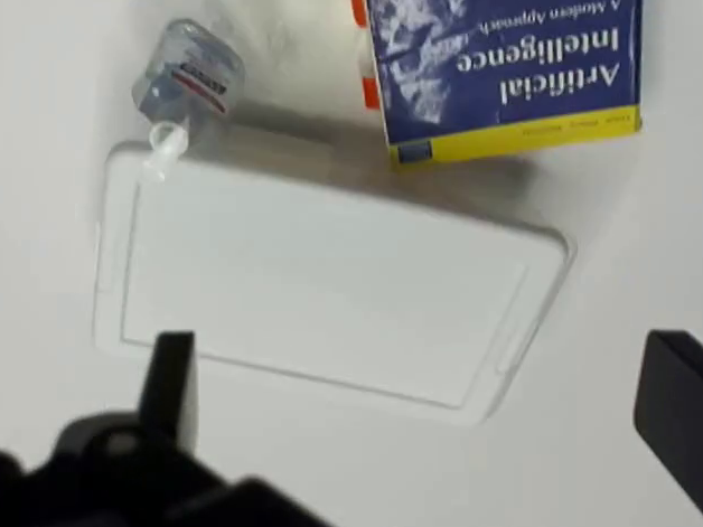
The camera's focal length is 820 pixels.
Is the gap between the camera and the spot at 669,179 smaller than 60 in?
yep

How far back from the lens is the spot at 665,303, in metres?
0.761 m

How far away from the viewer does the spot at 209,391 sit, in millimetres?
839 mm

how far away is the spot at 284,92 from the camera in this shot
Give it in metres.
0.649 m

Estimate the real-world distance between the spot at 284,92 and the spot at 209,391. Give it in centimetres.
34.2 cm

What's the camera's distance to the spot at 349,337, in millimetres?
648 mm

